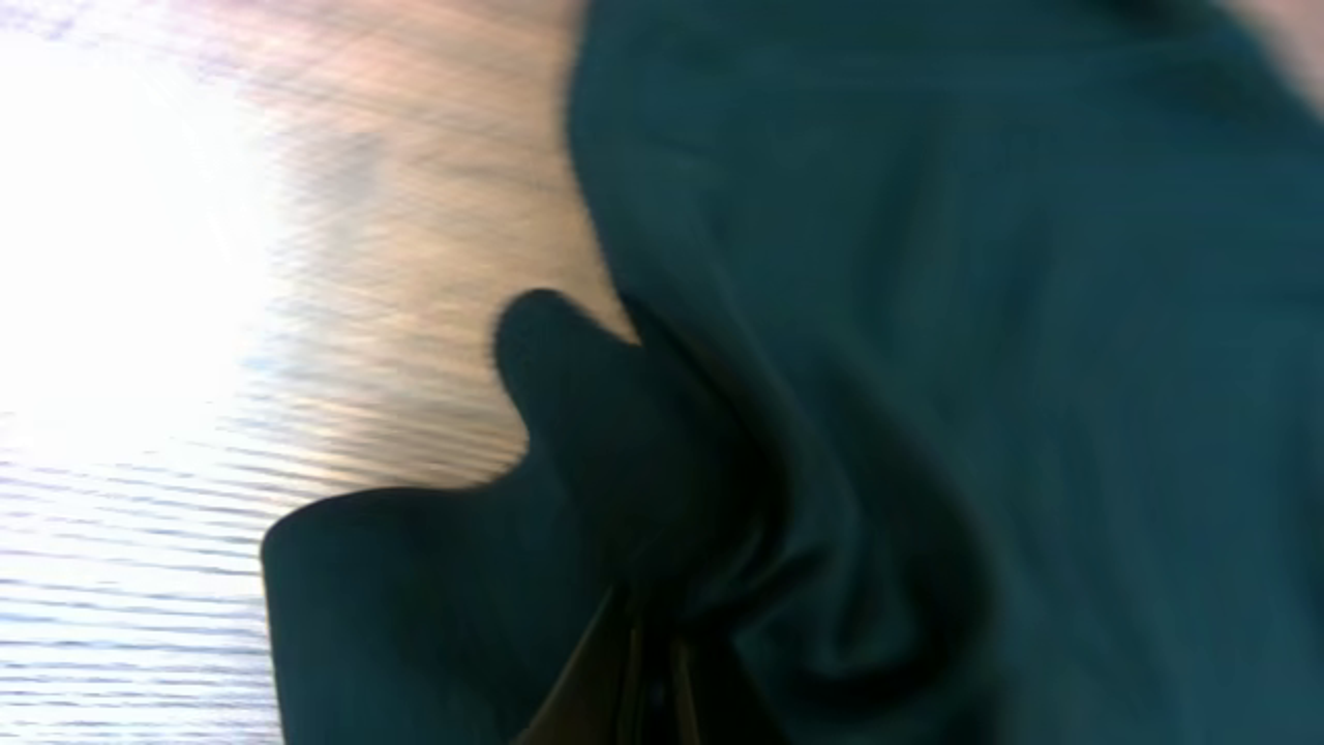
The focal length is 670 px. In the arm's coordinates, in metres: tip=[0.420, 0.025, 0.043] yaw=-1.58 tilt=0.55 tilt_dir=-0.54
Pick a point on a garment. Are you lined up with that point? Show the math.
Garment: pixel (936, 466)
Going straight down, the gripper lands at: (594, 541)
Error right in the image ≈ 0.085 m
Error up in the image ≈ 0.013 m
Image right, in the arm's axes = (cos(yaw), sin(yaw)) = (cos(-1.58), sin(-1.58)) = (-0.009, -1.000)
Image up, in the arm's axes = (-sin(yaw), cos(yaw)) = (1.000, -0.009)
Move = error right × image right + error up × image up = 0.085 × (-0.009, -1.000) + 0.013 × (1.000, -0.009) = (0.012, -0.085) m
Goal = tip + move = (0.420, 0.025) + (0.012, -0.085) = (0.432, -0.060) m
Distance to move = √(0.012² + (-0.085)²) = 0.086 m
Lined up (within 0.02 m)? 0.086 ≥ 0.02, so no
